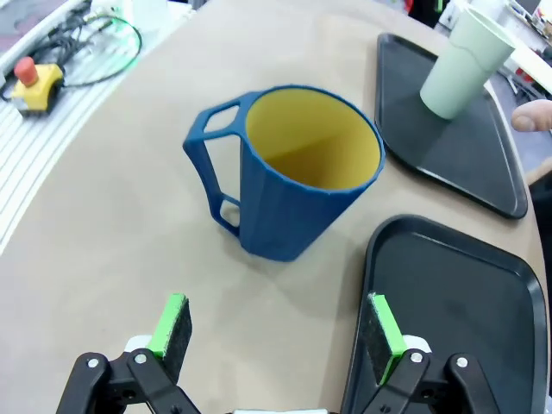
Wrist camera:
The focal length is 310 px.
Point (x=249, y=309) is 0.000 m above the table.
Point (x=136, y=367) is 0.136 m above the table.
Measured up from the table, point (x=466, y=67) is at 0.094 m.
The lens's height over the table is 0.230 m.
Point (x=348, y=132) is 0.102 m above the table.
